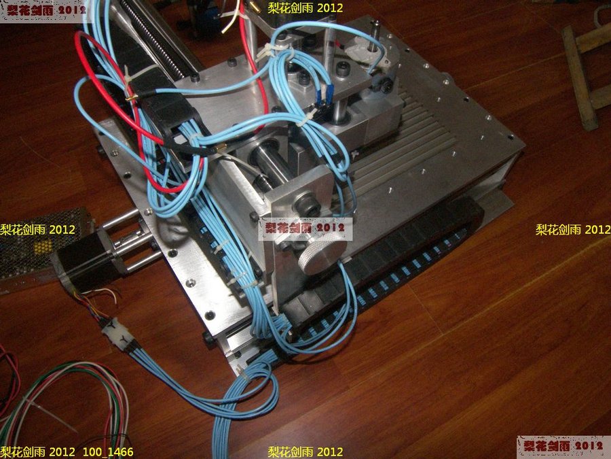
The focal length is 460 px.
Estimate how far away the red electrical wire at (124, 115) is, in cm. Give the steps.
Endpoints: (79, 31), (175, 193)
Actual span ~ 15.1 cm
Apparent span = sqrt((175 - 79)**2 + (193 - 31)**2) = 188 px
Depth = focal length * actual span / apparent span = 460 * 15.1 / 188 = 36.9 cm
